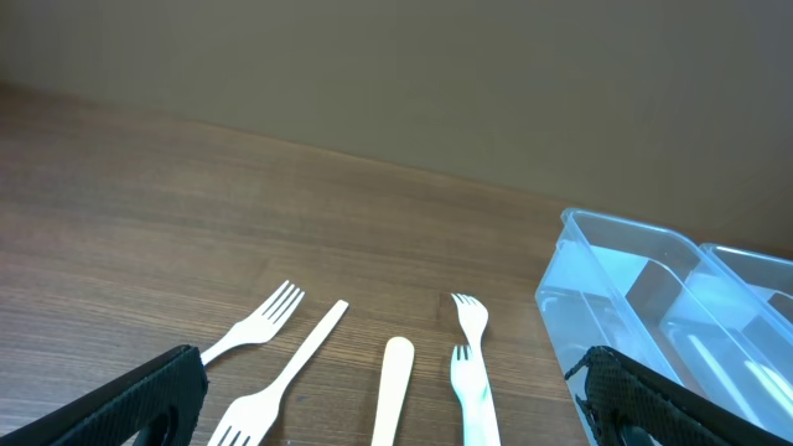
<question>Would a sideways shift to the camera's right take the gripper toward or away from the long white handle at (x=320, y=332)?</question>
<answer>away from</answer>
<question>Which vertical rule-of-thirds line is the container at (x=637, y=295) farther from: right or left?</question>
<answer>left</answer>
